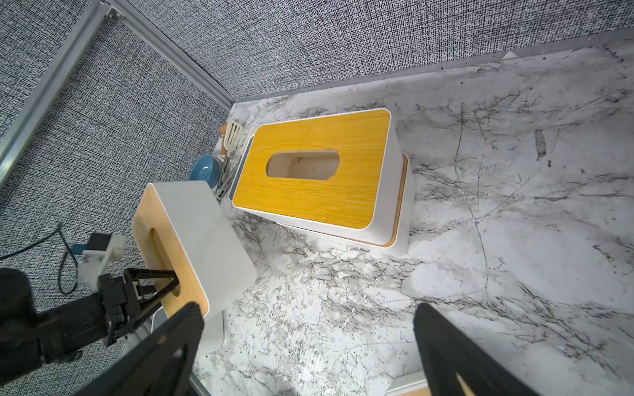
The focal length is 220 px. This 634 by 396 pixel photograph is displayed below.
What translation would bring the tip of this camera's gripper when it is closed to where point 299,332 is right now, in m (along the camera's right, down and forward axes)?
(-0.017, 0.189, 0.311)

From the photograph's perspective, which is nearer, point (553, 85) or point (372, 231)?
point (372, 231)

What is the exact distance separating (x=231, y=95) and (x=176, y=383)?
34.64 inches

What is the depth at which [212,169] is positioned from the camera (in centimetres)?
67.7

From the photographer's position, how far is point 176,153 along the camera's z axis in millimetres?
758

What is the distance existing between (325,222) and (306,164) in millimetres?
86

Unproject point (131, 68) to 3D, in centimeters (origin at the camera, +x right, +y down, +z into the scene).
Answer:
(-51.1, -33.2, 63.8)

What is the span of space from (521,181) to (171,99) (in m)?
0.896

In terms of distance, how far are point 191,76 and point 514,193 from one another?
89.3 cm

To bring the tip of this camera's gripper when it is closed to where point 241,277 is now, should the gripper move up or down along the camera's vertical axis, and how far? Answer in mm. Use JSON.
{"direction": "down", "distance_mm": 79}

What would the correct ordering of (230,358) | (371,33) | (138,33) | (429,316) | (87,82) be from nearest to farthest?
(429,316), (371,33), (230,358), (87,82), (138,33)

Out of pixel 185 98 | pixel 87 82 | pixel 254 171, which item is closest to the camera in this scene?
pixel 254 171

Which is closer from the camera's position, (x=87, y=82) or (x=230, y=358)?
(x=230, y=358)

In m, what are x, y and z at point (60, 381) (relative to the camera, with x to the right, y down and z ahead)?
(-0.669, 0.478, 0.597)

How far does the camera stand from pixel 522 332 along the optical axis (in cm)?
26.3

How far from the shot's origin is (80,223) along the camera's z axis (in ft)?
1.945

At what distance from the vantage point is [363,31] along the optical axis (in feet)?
1.441

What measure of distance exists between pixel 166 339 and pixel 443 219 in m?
0.373

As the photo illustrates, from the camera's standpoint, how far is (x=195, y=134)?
79.9 cm

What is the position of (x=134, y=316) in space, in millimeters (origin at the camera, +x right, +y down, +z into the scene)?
(-234, 156, 298)

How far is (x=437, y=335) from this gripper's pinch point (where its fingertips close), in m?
0.048

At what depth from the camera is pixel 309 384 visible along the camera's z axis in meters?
0.367

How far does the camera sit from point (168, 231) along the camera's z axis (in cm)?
34.3

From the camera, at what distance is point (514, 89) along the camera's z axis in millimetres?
352

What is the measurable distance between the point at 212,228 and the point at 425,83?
0.475 m

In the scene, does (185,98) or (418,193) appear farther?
(185,98)

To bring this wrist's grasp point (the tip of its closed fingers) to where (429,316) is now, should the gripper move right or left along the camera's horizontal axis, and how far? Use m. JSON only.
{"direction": "right", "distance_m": 0.046}
